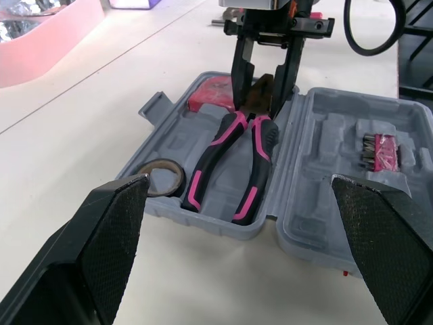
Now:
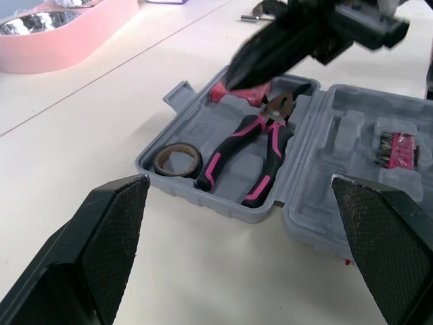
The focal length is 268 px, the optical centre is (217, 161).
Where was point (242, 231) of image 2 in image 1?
[234, 250]
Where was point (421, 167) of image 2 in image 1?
[405, 168]
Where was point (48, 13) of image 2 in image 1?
[2, 22]
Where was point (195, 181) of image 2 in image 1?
[180, 199]
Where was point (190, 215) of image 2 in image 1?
[178, 238]
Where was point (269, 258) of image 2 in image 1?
[266, 278]
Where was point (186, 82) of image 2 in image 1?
[161, 93]
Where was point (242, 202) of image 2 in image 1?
[232, 220]
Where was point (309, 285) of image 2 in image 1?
[310, 303]
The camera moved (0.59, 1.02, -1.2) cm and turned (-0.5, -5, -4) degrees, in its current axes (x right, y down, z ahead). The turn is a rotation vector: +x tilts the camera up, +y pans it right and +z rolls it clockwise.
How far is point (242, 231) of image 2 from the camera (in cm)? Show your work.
Same point in image 1: (234, 250)
Lens distortion: small
Corrected for the turn = (234, 250) rotated by (0.5, 5, 4) degrees = (251, 250)
Disparity in y = 250 − 231 = 19 px
Pixels from centre = 250 − 161 = 89 px
Depth = (focal length × move down − pixels from centre × move ahead) ÷ disparity = (268 × 1.02 − 89 × (-1.2)) ÷ 19 = (273.36 − (-106.8)) ÷ 19 = 380.16 ÷ 19 = 20.0 cm
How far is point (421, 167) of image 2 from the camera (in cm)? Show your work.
Same point in image 1: (405, 168)
Lens distortion: too large to triangulate
Depth by eye ≈ 21.7 cm
